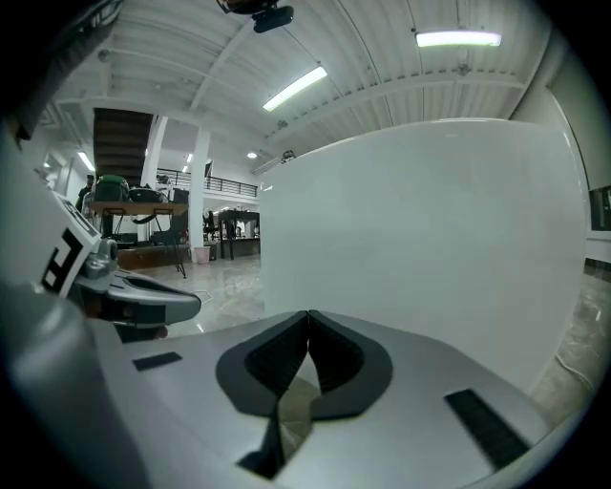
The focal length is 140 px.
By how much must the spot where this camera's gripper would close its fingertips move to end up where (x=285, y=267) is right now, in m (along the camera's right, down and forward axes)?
(-0.040, 0.011, 0.247)

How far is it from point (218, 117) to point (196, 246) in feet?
8.484

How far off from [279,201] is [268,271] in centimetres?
19.2

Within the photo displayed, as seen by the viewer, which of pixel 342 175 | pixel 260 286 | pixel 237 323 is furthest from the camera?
pixel 260 286

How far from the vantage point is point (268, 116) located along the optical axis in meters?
2.389

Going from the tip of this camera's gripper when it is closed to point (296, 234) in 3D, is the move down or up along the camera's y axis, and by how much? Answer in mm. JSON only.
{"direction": "up", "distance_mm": 70}

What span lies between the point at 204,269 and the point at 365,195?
2044 mm

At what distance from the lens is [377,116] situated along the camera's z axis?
2.242m

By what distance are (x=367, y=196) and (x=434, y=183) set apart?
112 millimetres

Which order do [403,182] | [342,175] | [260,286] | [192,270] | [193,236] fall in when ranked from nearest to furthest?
[403,182] → [342,175] → [260,286] → [192,270] → [193,236]

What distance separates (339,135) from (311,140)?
2.380 feet

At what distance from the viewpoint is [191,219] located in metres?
2.144

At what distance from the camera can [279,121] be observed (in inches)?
86.45

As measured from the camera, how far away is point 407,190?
194 mm

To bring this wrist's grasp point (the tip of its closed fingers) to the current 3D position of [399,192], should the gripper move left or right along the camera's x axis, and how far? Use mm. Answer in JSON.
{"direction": "right", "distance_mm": 159}

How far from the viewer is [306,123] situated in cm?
242.8

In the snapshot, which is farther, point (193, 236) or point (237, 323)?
point (193, 236)

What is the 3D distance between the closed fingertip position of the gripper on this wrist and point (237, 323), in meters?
0.691

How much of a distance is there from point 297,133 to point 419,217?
3.801 meters

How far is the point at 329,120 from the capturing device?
2.548 m

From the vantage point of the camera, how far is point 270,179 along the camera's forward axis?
0.373m

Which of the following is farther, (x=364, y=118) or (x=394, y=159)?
(x=364, y=118)

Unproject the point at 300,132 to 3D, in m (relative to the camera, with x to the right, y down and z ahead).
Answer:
(-0.108, -2.604, 2.947)

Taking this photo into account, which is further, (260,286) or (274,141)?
(274,141)

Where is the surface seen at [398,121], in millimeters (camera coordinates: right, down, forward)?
(1996, -2562, 2218)

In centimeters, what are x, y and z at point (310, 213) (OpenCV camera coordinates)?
(1.3, -6.1, 30.3)

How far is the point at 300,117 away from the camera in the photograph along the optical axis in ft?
8.012
